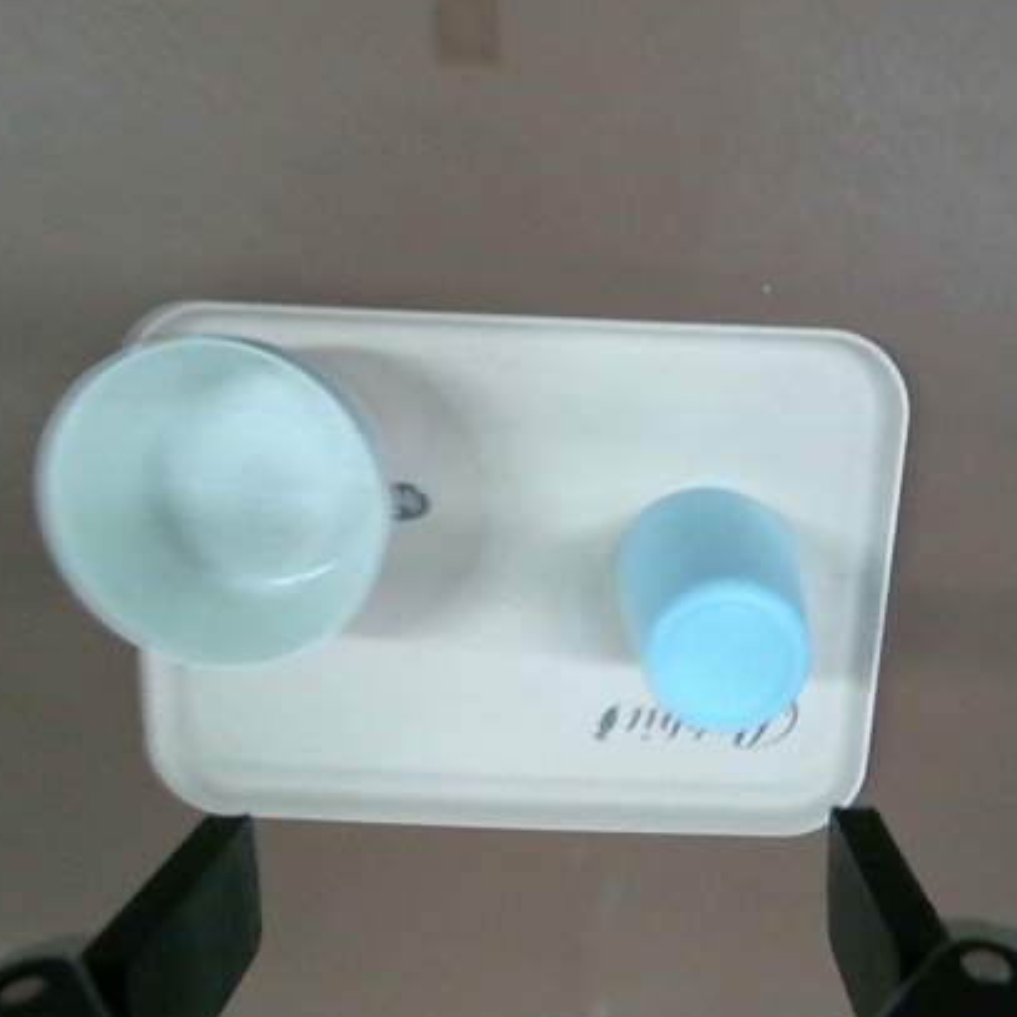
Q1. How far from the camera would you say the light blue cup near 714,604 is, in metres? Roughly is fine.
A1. 0.32 metres

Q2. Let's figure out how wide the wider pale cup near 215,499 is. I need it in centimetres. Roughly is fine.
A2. 12 centimetres

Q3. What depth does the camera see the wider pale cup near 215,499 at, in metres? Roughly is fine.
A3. 0.37 metres

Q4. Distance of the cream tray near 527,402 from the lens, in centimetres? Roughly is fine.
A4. 38 centimetres

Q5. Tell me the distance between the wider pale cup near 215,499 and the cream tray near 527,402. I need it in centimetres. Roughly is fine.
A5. 13 centimetres

